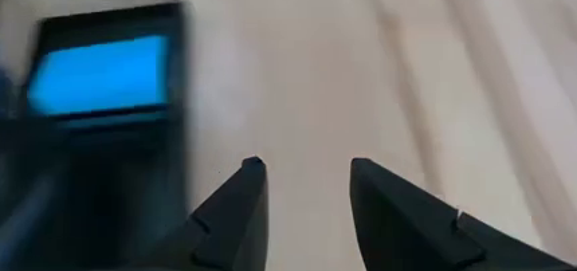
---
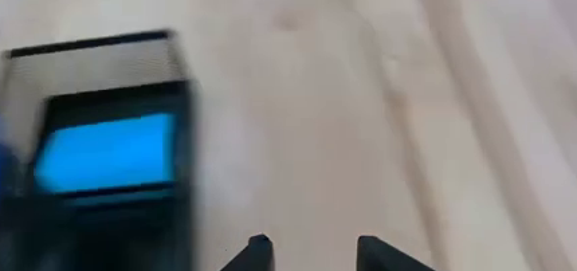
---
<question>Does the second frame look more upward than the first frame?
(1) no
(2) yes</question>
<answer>2</answer>
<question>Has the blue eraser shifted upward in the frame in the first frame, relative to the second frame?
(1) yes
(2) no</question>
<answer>1</answer>
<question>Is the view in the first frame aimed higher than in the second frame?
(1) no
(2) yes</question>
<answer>1</answer>
